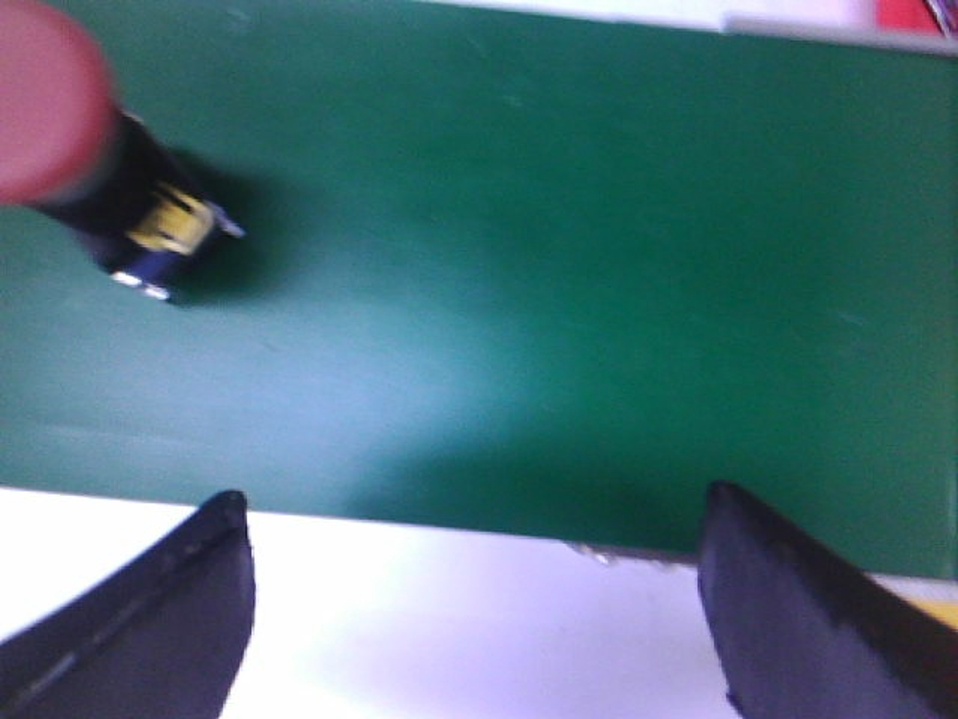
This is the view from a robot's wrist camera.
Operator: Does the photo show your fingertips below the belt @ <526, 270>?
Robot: Yes.
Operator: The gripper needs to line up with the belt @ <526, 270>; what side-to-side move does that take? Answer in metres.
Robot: About 0.011m to the right.
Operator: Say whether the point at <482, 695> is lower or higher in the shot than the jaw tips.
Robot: In the shot, the point at <482, 695> appears lower than the jaw tips.
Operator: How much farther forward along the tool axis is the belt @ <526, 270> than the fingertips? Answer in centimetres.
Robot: Looks like 10.4cm.
